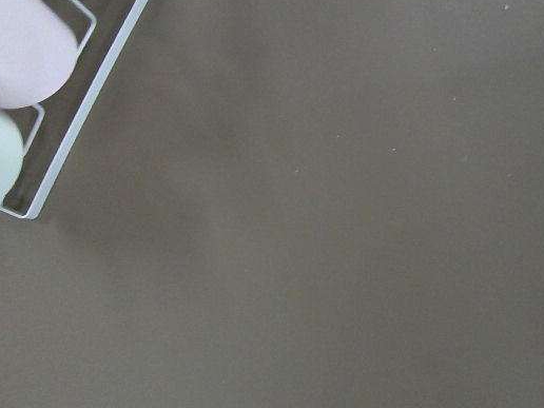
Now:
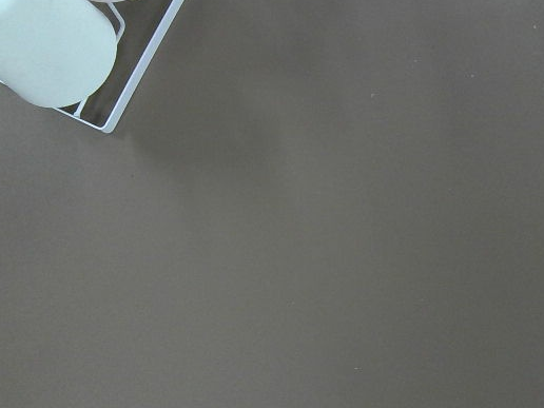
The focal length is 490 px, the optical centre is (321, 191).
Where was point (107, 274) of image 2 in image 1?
[34, 361]
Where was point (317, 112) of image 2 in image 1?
[241, 190]
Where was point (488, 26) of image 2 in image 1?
[408, 100]
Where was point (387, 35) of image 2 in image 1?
[309, 111]
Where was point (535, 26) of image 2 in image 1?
[454, 99]
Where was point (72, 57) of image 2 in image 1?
out of view
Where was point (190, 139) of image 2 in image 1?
[114, 222]
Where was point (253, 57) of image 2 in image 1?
[177, 137]
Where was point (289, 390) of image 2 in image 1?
out of view
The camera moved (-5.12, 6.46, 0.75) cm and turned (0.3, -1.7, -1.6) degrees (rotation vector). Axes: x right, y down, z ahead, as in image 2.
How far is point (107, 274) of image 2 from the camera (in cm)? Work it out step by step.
Match in image 1: (34, 361)
Lens distortion: small
With the camera's turn undone = (34, 361) rotated by (-0.3, 1.7, 1.6) degrees = (48, 353)
Parallax in y = 353 - 274 = 79 px
Pixels from centre = 353 - 191 = 162 px
Depth = (focal length × move down - pixels from centre × move ahead) / parallax = (490 × 6.46 - 162 × 0.75) / 79 = (3165.4 - 121.5) / 79 = 3043.9 / 79 = 38.5 cm
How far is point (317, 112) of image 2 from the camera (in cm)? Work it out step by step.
Match in image 1: (241, 190)
Lens distortion: small
With the camera's turn undone = (241, 190) rotated by (-0.3, 1.7, 1.6) degrees = (256, 191)
Parallax in y = 191 - 112 = 79 px
Pixels from centre = 191 - 191 = 0 px
Depth = (focal length × move down - pixels from centre × move ahead) / parallax = (490 × 6.46 - 0 × 0.75) / 79 = (3165.4 - 0) / 79 = 3165.4 / 79 = 40.1 cm
